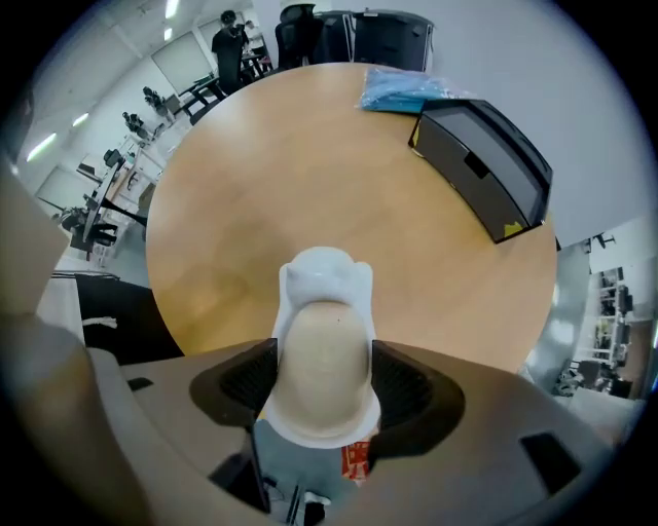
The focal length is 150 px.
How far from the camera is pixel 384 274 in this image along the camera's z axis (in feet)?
0.48

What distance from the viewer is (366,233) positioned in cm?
15.6

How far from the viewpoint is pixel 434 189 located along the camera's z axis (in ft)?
0.54

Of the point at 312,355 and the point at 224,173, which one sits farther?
the point at 224,173

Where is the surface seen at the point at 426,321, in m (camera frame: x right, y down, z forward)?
(0.099, 0.059, 0.138)

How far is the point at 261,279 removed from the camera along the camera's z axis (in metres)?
0.15

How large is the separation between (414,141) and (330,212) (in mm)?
167

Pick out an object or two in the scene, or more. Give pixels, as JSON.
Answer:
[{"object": "white dish", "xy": [322, 274]}]

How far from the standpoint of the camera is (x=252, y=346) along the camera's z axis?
75 millimetres

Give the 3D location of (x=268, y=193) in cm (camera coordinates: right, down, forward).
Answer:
(-7.0, -8.2, 16.7)

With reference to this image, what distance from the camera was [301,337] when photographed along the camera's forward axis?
0.282 feet

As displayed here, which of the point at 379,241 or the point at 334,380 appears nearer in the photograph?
the point at 334,380

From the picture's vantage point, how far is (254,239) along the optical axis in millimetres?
157

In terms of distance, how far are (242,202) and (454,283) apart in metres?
0.26

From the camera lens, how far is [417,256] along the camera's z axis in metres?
0.15

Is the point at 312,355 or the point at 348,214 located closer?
the point at 312,355

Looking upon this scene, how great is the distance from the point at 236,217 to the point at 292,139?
0.449 ft

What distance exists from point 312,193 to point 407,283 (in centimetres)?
14.0
